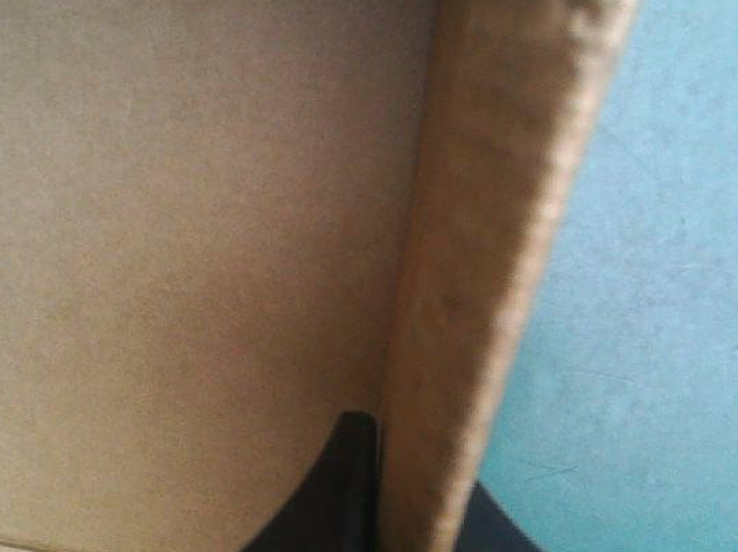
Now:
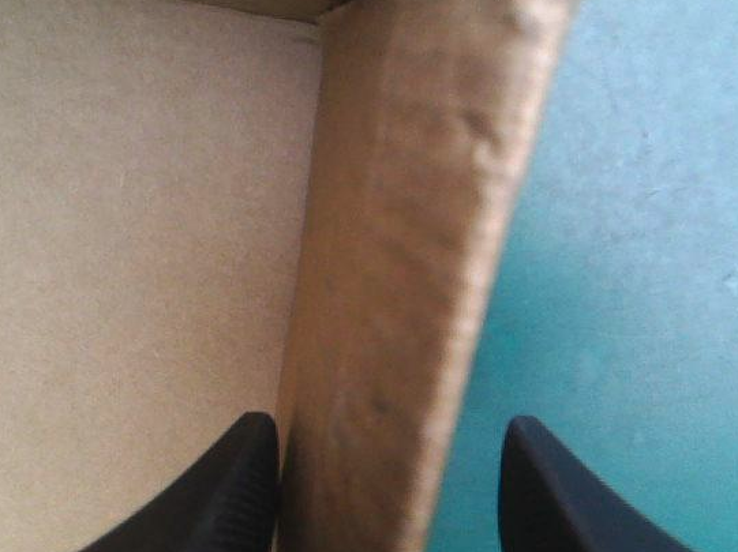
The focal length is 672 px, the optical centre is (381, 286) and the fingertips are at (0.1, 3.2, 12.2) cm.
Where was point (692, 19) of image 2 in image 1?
[728, 137]
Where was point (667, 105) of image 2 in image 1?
[703, 200]
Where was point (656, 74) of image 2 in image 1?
[697, 174]
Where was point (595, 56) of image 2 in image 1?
[650, 153]
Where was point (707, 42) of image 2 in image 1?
out of view
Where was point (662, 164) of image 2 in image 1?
[694, 246]
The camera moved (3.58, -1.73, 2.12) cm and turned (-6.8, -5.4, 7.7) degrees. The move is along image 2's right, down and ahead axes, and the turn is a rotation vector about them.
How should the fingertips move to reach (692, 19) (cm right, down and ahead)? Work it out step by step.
In image 1: (728, 137)
Lens distortion: small
With the camera's turn undone = (728, 137) rotated by (6.8, 5.4, -7.7) degrees = (797, -15)
Disparity in x = 797 - 692 = 105 px
Pixels from centre = 797 - 381 = 416 px
Depth = (focal length * move right - pixels from centre * move ahead) / disparity = (672 * 3.58 - 416 * 2.12) / 105 = (2405.76 - 881.92) / 105 = 1523.84 / 105 = 14.5 cm
Right of the camera = (x - centre x) * depth / focal length = (692 - 381) * 14.5 / 672 = 6.7 cm
Down from the camera = (y - centre y) * depth / focal length = (19 - 286) * 14.5 / 672 = -5.8 cm
Offset = (right, down, depth) - fingertips = (6.7, -5.8, 14.5) - (0.1, 3.2, 12.2) = (6.6, -9.0, 2.3) cm
Between the fingers? no
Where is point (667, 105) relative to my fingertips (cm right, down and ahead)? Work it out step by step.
In image 1: (703, 200)
Lens distortion: small
With the camera's turn undone = (703, 200) rotated by (6.8, 5.4, -7.7) degrees = (773, 60)
Disparity in x = 773 - 667 = 106 px
Pixels from centre = 773 - 381 = 392 px
Depth = (focal length * move right - pixels from centre * move ahead) / disparity = (672 * 3.58 - 392 * 2.12) / 106 = (2405.76 - 831.04) / 106 = 1574.72 / 106 = 14.9 cm
Right of the camera = (x - centre x) * depth / focal length = (667 - 381) * 14.9 / 672 = 6.3 cm
Down from the camera = (y - centre y) * depth / focal length = (105 - 286) * 14.9 / 672 = -4.0 cm
Offset = (right, down, depth) - fingertips = (6.3, -4.0, 14.9) - (0.1, 3.2, 12.2) = (6.2, -7.2, 2.7) cm
Between the fingers? no
